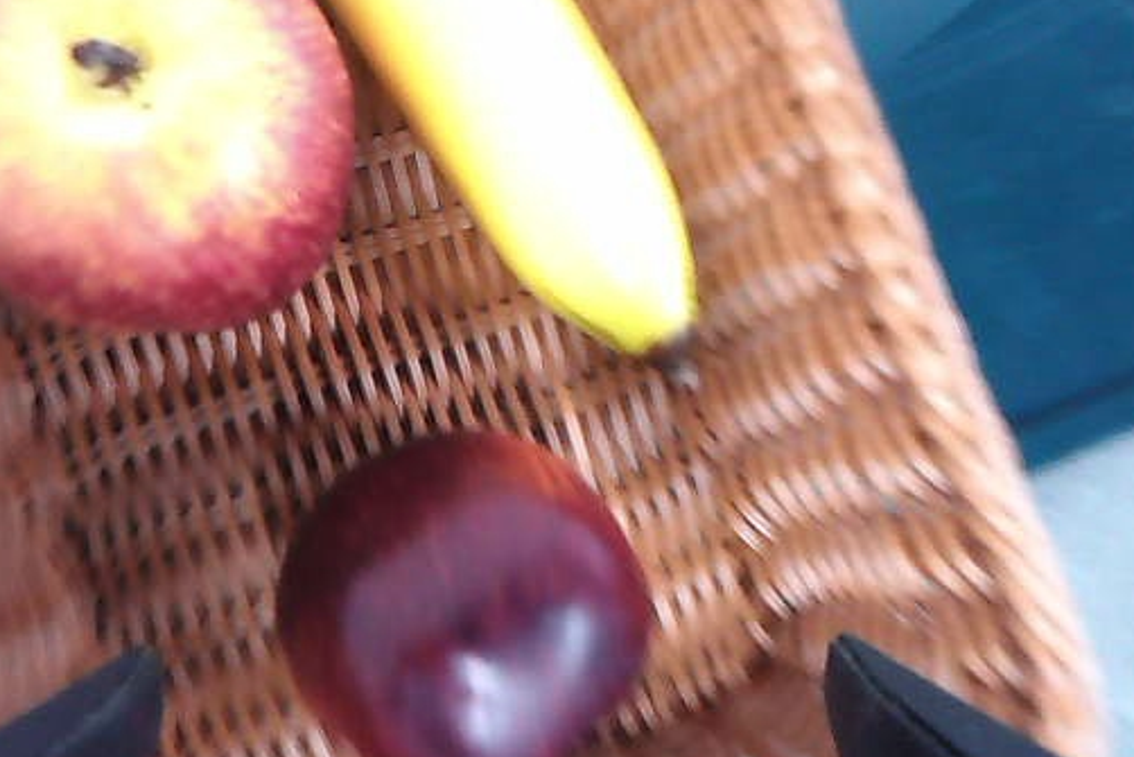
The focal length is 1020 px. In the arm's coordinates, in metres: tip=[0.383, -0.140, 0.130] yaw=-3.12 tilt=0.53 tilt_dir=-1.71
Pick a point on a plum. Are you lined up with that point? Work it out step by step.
Plum: pixel (466, 615)
Going straight down, the gripper lands at: (486, 654)
Gap right in the picture ~ -0.003 m
Gap up in the picture ~ 0.006 m
Picture right, in the arm's axes = (cos(yaw), sin(yaw)) = (cos(-3.12), sin(-3.12)) = (-1.000, -0.022)
Picture up, in the arm's axes = (-sin(yaw), cos(yaw)) = (0.022, -1.000)
Move = gap right * picture right + gap up * picture up = -0.003 * (-1.000, -0.022) + 0.006 * (0.022, -1.000) = (0.003, -0.006) m
Target = tip + move = (0.383, -0.140) + (0.003, -0.006) = (0.386, -0.146) m
Distance to move = sqrt(0.003**2 + (-0.006)**2) = 0.007 m
Lined up (within 0.02 m)? 0.007 < 0.02, so yes
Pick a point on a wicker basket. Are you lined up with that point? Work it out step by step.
Wicker basket: pixel (841, 446)
Going straight down, the gripper lands at: (486, 654)
Gap right in the picture ~ 0.069 m
Gap up in the picture ~ 0.036 m
Picture right, in the arm's axes = (cos(yaw), sin(yaw)) = (cos(-3.12), sin(-3.12)) = (-1.000, -0.022)
Picture up, in the arm's axes = (-sin(yaw), cos(yaw)) = (0.022, -1.000)
Move = gap right * picture right + gap up * picture up = 0.069 * (-1.000, -0.022) + 0.036 * (0.022, -1.000) = (-0.068, -0.038) m
Target = tip + move = (0.383, -0.140) + (-0.068, -0.038) = (0.315, -0.178) m
Distance to move = sqrt((-0.068)**2 + (-0.038)**2) = 0.078 m
Lined up (within 0.02 m)? 0.078 >= 0.02, so no
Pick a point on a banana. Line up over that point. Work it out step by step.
Banana: pixel (504, 105)
Going straight down, the gripper lands at: (486, 654)
Gap right in the picture ~ 0.005 m
Gap up in the picture ~ 0.096 m
Picture right, in the arm's axes = (cos(yaw), sin(yaw)) = (cos(-3.12), sin(-3.12)) = (-1.000, -0.022)
Picture up, in the arm's axes = (-sin(yaw), cos(yaw)) = (0.022, -1.000)
Move = gap right * picture right + gap up * picture up = 0.005 * (-1.000, -0.022) + 0.096 * (0.022, -1.000) = (-0.003, -0.096) m
Target = tip + move = (0.383, -0.140) + (-0.003, -0.096) = (0.380, -0.236) m
Distance to move = sqrt((-0.003)**2 + (-0.096)**2) = 0.096 m
Lined up before the move (within 0.02 m)? 0.096 >= 0.02, so no
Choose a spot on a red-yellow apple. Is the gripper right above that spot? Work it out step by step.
Red-yellow apple: pixel (129, 105)
Going straight down, the gripper lands at: (486, 654)
Gap right in the picture ~ -0.052 m
Gap up in the picture ~ 0.079 m
Picture right, in the arm's axes = (cos(yaw), sin(yaw)) = (cos(-3.12), sin(-3.12)) = (-1.000, -0.022)
Picture up, in the arm's axes = (-sin(yaw), cos(yaw)) = (0.022, -1.000)
Move = gap right * picture right + gap up * picture up = -0.052 * (-1.000, -0.022) + 0.079 * (0.022, -1.000) = (0.054, -0.078) m
Target = tip + move = (0.383, -0.140) + (0.054, -0.078) = (0.437, -0.218) m
Distance to move = sqrt(0.054**2 + (-0.078)**2) = 0.095 m
Lined up (within 0.02 m)? 0.095 >= 0.02, so no
